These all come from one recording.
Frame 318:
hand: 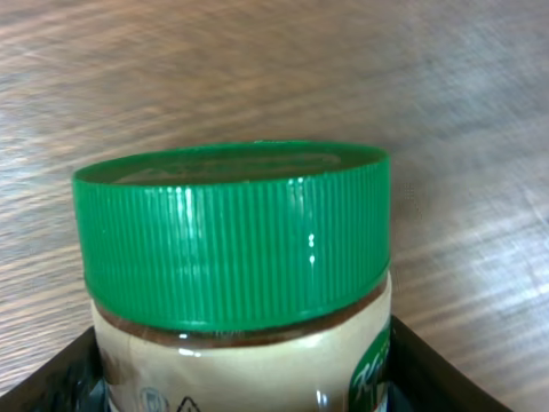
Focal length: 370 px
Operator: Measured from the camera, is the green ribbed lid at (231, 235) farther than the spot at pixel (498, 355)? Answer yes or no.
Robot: no
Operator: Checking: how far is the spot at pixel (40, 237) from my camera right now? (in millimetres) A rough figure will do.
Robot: 111
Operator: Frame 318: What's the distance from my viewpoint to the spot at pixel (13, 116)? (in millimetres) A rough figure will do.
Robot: 102
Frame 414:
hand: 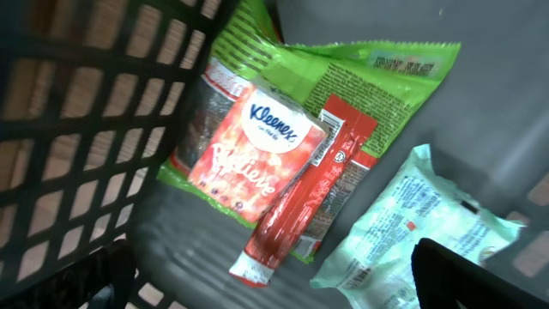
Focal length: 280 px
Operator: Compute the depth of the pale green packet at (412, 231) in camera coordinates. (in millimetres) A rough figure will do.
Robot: 183
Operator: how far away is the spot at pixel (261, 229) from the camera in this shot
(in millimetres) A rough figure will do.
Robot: 192
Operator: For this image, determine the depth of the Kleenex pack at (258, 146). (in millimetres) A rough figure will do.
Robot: 150
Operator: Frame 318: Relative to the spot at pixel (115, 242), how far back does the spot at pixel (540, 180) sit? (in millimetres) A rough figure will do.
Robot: 71
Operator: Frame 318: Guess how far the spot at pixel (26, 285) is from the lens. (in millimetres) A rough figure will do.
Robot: 114
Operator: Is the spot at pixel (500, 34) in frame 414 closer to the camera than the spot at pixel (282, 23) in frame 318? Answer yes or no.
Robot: no
